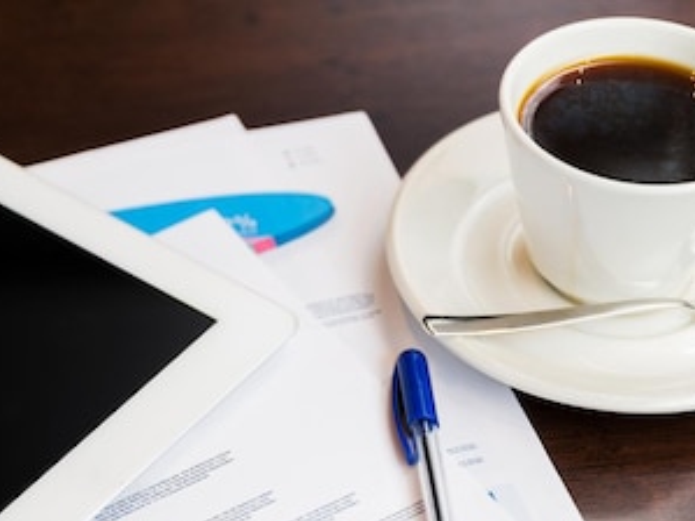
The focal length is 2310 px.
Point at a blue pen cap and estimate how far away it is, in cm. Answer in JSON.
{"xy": [412, 401], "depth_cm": 61.5}
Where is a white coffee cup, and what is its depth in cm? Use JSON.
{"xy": [614, 208], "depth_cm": 59.6}
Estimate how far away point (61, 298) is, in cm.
63.5
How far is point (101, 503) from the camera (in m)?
0.595
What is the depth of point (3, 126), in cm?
70.8
